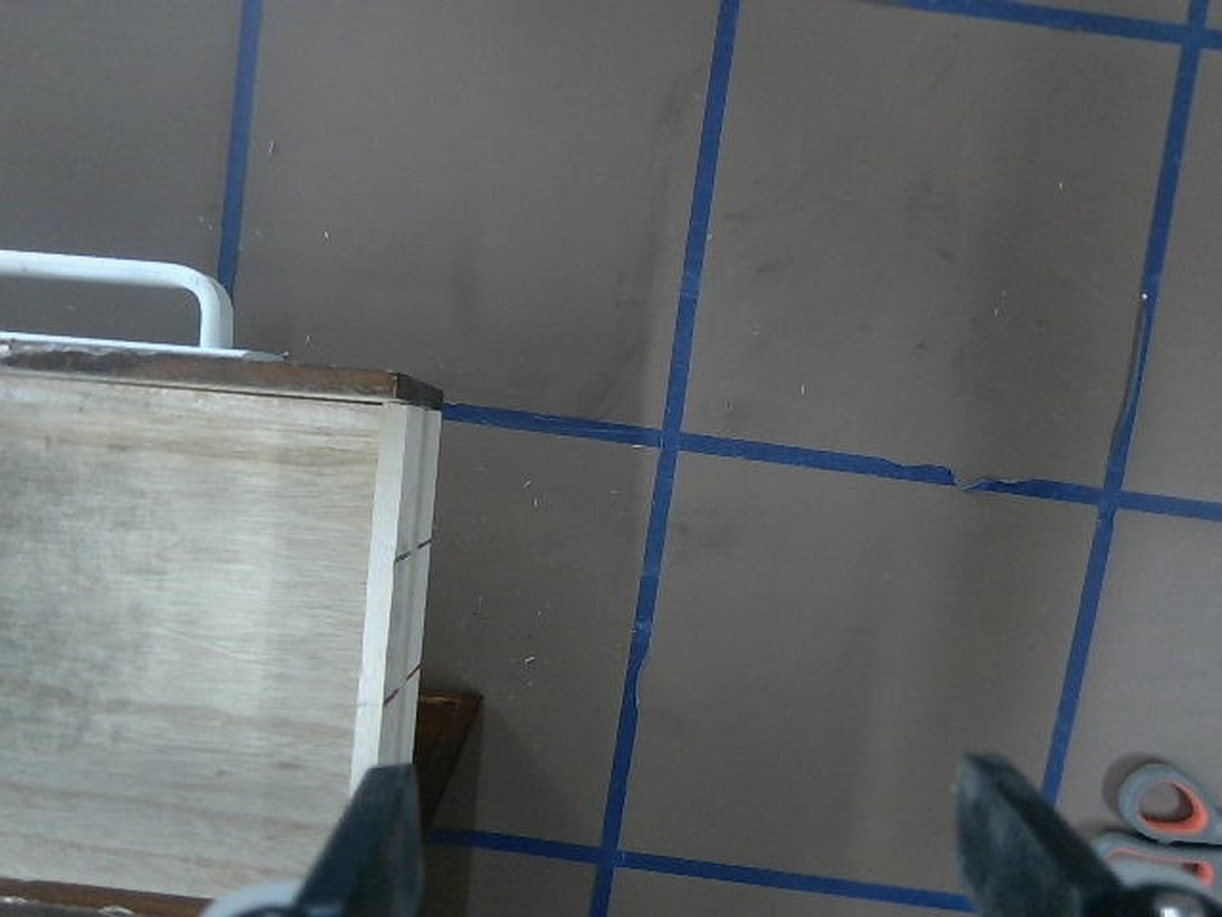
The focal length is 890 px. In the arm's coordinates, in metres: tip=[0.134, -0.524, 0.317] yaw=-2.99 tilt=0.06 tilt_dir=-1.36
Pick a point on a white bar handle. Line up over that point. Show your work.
White bar handle: at (41, 266)
Spot straight below the gripper: (645, 541)
Offset right in the image ≈ -0.231 m
Offset up in the image ≈ 0.129 m
Image right, in the arm's axes = (cos(yaw), sin(yaw)) = (cos(-2.99), sin(-2.99)) = (-0.989, -0.151)
Image up, in the arm's axes = (-sin(yaw), cos(yaw)) = (0.151, -0.989)
Move = offset right × image right + offset up × image up = -0.231 × (-0.989, -0.151) + 0.129 × (0.151, -0.989) = (0.248, -0.093) m
Goal = tip + move = (0.134, -0.524) + (0.248, -0.093) = (0.382, -0.617) m
Length of the move = √(0.248² + (-0.093)²) = 0.265 m
Already lined up (within 0.02 m)? 0.265 ≥ 0.02, so no
